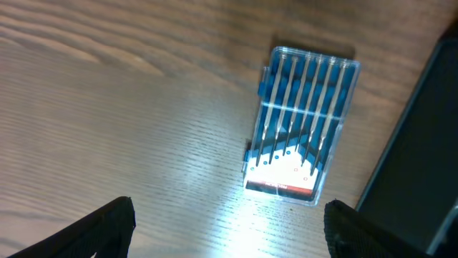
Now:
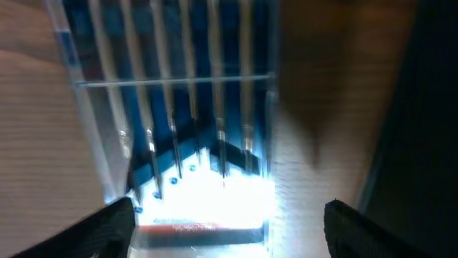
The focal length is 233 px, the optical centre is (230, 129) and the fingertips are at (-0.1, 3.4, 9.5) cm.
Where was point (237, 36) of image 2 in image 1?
[331, 100]
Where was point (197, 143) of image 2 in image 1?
[298, 141]
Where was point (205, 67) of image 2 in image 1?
[313, 108]
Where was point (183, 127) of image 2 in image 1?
[293, 131]
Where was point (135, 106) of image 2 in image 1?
[276, 117]
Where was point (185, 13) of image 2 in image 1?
[313, 87]
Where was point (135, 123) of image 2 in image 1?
[273, 124]
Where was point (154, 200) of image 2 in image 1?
[263, 165]
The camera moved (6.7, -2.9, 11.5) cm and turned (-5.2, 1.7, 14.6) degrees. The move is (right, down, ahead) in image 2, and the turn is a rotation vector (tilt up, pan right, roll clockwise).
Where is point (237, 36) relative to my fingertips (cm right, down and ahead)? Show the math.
Match in image 1: (331, 100)
Lens distortion: small
Corrected for the turn = (331, 100) rotated by (5.2, -1.7, -14.6) degrees = (312, 55)
Shift in x = 312 - 237 = 75 px
Pixels from centre = 312 - 230 = 82 px
Depth = (focal length * move right - pixels from centre * move ahead) / shift = (233 * 6.7 - 82 * 11.5) / 75 = (1561.1 - 943) / 75 = 618.1 / 75 = 8.2 cm
Right of the camera = (x - centre x) * depth / focal length = (237 - 230) * 8.2 / 233 = 0.2 cm
Down from the camera = (y - centre y) * depth / focal length = (36 - 129) * 8.2 / 233 = -3.3 cm
From the fingertips = (right, down, depth) - fingertips = (0.2, -3.3, 8.2) - (-0.1, 3.4, 9.5) = (0.3, -6.7, -1.3) cm
Is that point where the fingertips would close? no
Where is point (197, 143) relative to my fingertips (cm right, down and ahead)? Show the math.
Match in image 1: (298, 141)
Lens distortion: small
Corrected for the turn = (298, 141) rotated by (5.2, -1.7, -14.6) degrees = (289, 103)
Shift in x = 289 - 197 = 92 px
Pixels from centre = 289 - 230 = 59 px
Depth = (focal length * move right - pixels from centre * move ahead) / shift = (233 * 6.7 - 59 * 11.5) / 92 = (1561.1 - 678.5) / 92 = 882.6 / 92 = 9.6 cm
Right of the camera = (x - centre x) * depth / focal length = (197 - 230) * 9.6 / 233 = -1.4 cm
Down from the camera = (y - centre y) * depth / focal length = (143 - 129) * 9.6 / 233 = 0.6 cm
From the fingertips = (right, down, depth) - fingertips = (-1.4, 0.6, 9.6) - (-0.1, 3.4, 9.5) = (-1.3, -2.8, 0.1) cm
Is that point where the fingertips would close? no
